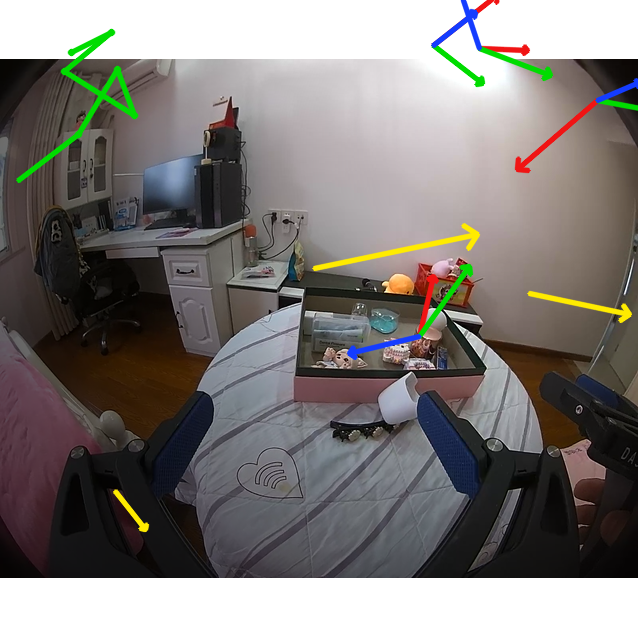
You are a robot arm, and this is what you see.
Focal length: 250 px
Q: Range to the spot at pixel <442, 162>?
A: Roughly 1093 mm.
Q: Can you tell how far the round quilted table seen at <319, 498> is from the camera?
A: Roughly 198 mm.
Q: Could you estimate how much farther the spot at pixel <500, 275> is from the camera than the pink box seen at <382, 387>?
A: Roughly 1055 mm.
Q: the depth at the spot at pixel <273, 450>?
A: Roughly 242 mm.
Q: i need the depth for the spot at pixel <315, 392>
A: Roughly 304 mm.
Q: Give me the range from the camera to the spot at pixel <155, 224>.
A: Roughly 1364 mm.
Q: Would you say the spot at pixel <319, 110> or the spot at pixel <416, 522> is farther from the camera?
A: The spot at pixel <319, 110>.
